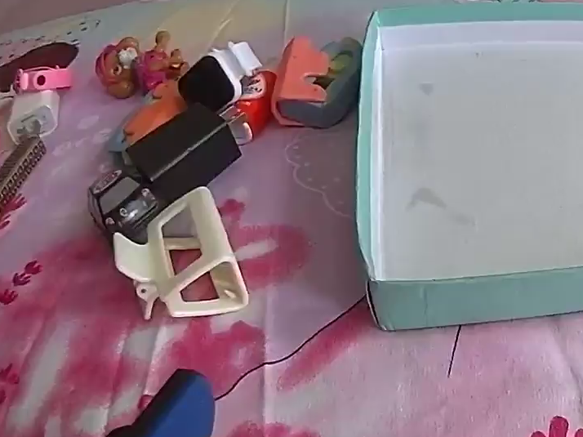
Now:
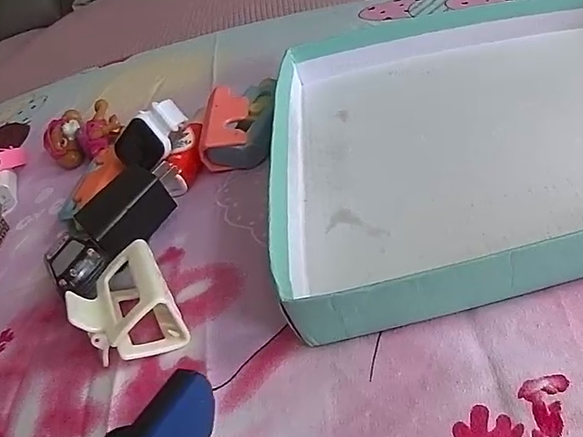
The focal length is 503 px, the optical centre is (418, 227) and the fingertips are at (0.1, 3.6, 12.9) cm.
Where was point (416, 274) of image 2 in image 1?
[515, 274]
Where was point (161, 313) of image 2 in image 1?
[219, 271]
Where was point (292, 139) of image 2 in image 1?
[374, 105]
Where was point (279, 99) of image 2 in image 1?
[366, 61]
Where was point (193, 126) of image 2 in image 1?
[266, 74]
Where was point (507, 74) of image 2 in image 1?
out of view
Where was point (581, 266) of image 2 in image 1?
out of view
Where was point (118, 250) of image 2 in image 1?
[177, 195]
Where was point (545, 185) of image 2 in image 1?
out of view
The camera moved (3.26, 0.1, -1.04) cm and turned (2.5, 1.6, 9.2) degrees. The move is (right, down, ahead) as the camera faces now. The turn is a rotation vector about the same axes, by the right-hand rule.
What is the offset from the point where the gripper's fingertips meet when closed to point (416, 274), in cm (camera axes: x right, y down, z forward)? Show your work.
Same point in image 1: (515, 274)
Lens distortion: small
Without the rotation = (515, 274) rotated by (-2.5, -1.6, -9.2) degrees = (509, 281)
Disparity in x = 509 - 416 = 93 px
Pixels from centre = 509 - 418 = 91 px
Depth = (focal length * move right - pixels from centre * move ahead) / disparity = (503 * 3.26 - 91 * (-1.04)) / 93 = (1639.78 - (-94.64)) / 93 = 1734.42 / 93 = 18.6 cm
Right of the camera = (x - centre x) * depth / focal length = (416 - 418) * 18.6 / 503 = -0.1 cm
Down from the camera = (y - centre y) * depth / focal length = (274 - 227) * 18.6 / 503 = 1.7 cm
Offset = (right, down, depth) - fingertips = (-0.1, 1.7, 18.6) - (0.1, 3.6, 12.9) = (-0.2, -1.9, 5.7) cm
Between the fingers? no
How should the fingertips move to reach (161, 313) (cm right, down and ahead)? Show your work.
Same point in image 1: (219, 271)
Lens distortion: too large to triangulate
Depth: about 19.8 cm
Right of the camera: about -11.3 cm
Down from the camera: about 3.8 cm
Offset = (right, down, depth) - fingertips = (-11.3, 3.8, 19.8) - (0.1, 3.6, 12.9) = (-11.4, 0.2, 6.9) cm
Between the fingers? no
